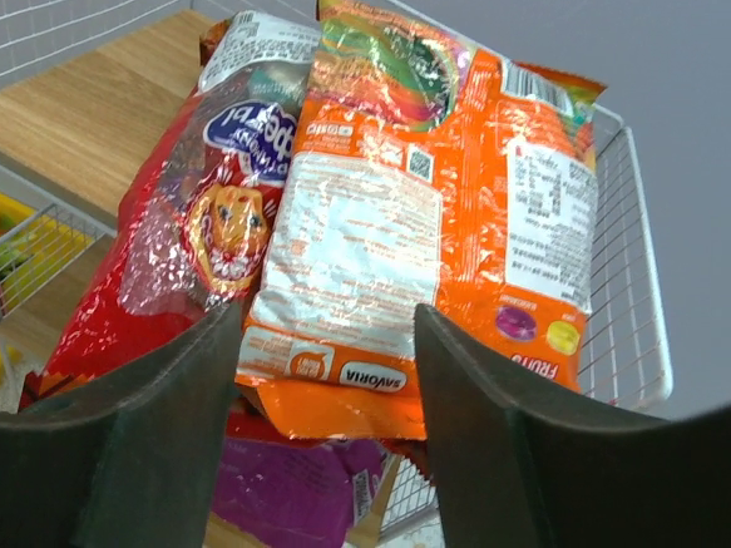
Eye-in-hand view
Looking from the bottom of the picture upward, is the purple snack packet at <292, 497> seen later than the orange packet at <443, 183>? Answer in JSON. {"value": "no"}
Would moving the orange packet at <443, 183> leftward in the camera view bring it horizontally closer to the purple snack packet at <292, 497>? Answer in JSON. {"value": "yes"}
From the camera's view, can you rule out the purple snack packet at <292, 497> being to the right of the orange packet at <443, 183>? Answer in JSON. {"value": "yes"}
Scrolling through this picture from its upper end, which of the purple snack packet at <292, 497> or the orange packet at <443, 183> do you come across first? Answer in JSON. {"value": "the orange packet"}
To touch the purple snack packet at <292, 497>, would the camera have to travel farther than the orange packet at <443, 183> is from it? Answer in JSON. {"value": "yes"}
